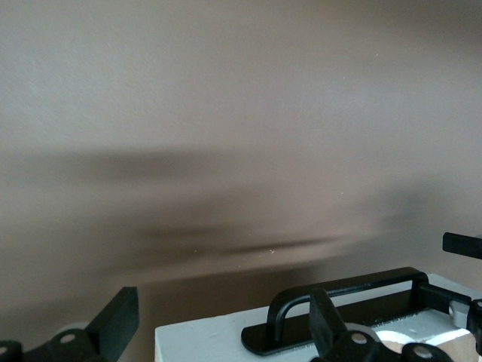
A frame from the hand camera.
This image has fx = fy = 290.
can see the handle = yes
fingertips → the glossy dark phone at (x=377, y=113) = not in the image
